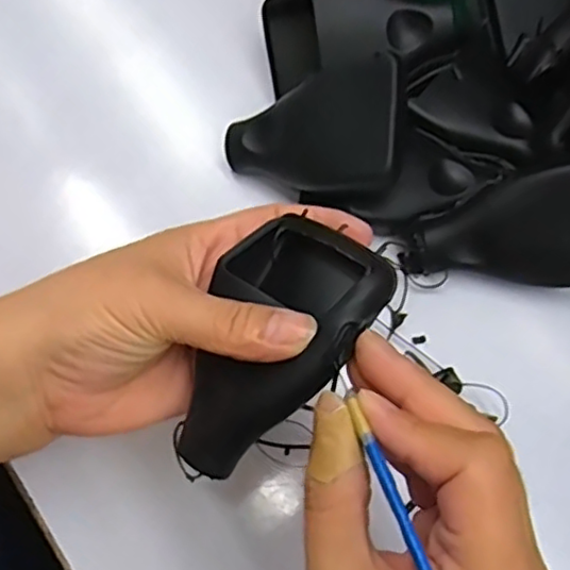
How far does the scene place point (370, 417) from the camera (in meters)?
0.211

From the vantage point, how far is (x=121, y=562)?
0.320 meters

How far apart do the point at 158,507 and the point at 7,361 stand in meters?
0.121

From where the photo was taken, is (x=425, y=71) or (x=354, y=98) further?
(x=425, y=71)

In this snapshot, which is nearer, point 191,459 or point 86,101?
point 191,459

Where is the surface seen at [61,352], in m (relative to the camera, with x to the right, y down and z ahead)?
(-0.080, 0.024, 0.243)

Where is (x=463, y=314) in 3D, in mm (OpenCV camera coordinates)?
(94, 16, 364)

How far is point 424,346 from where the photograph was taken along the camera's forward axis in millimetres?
358

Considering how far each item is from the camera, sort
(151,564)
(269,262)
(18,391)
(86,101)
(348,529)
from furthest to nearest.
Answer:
(86,101) > (151,564) > (269,262) > (18,391) > (348,529)

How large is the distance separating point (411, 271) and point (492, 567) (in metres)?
0.208

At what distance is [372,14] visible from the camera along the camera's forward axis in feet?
1.215

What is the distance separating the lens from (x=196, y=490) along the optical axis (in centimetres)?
33.3

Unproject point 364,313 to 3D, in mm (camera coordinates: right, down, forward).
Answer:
(28, 10, 239)

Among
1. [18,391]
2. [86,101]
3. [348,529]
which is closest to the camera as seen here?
[348,529]

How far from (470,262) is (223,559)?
193mm

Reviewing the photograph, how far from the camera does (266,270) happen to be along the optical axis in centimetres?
28.7

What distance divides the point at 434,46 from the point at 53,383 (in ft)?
0.858

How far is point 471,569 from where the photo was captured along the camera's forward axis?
0.184 metres

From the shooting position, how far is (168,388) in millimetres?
276

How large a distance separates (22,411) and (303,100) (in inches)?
8.18

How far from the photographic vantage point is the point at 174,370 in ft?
0.911

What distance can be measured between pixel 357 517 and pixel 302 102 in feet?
0.742

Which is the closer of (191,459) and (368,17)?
(191,459)
